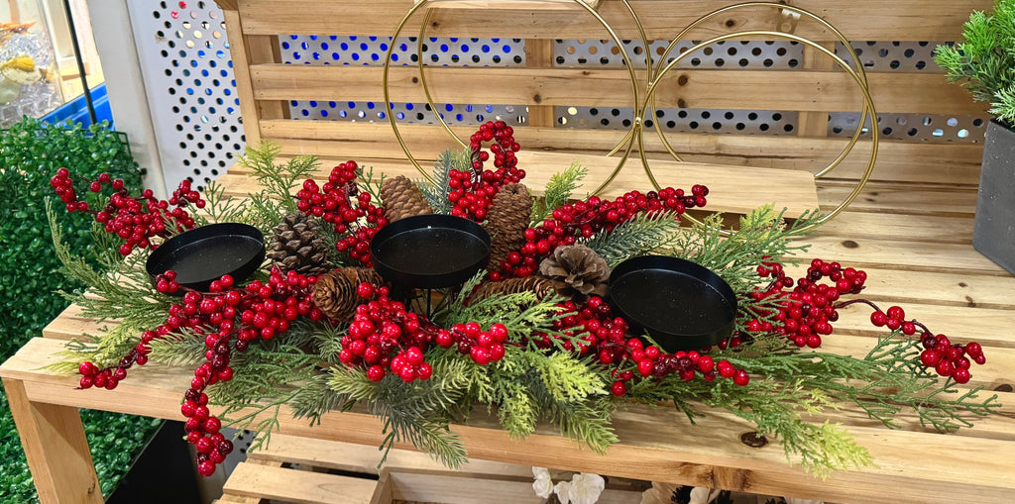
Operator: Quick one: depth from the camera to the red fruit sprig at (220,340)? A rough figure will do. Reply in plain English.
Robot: As far as I can tell, the red fruit sprig at (220,340) is 0.87 m from the camera.
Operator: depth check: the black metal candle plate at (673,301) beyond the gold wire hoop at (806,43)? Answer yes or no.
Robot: No
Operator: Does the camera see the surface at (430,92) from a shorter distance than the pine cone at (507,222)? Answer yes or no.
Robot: No
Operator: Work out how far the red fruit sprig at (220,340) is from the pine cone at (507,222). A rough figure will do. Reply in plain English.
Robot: A string stretched from the red fruit sprig at (220,340) to the pine cone at (507,222) would measure 0.27 m.
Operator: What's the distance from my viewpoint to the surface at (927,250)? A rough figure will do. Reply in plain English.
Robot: The camera's distance to the surface at (927,250) comes out to 1.19 m.
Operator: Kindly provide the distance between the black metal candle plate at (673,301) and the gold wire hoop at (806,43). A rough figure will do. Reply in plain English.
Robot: Going straight from the black metal candle plate at (673,301) to the gold wire hoop at (806,43) covers 0.33 m.
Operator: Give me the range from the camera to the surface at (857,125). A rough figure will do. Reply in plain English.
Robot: From the viewpoint of this photo, the surface at (857,125) is 1.34 m away.
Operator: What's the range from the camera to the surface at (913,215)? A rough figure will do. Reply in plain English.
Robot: The surface at (913,215) is at a depth of 1.27 m.
